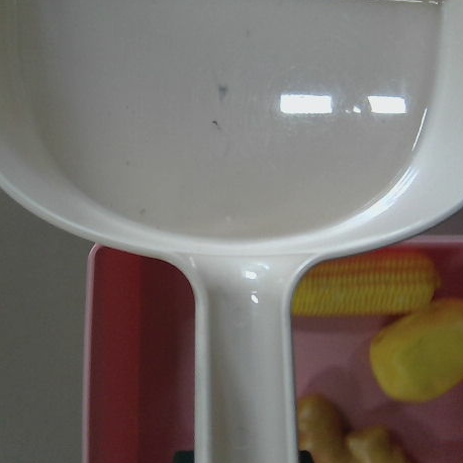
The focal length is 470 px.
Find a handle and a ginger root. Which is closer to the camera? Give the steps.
Handle: pixel (246, 428), depth: about 12.7 cm
Ginger root: pixel (369, 446), depth: about 35.7 cm
Comparison: 12.7 < 35.7
Closer: handle
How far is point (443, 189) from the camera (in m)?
0.18
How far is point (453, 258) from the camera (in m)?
0.36
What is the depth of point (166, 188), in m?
0.20
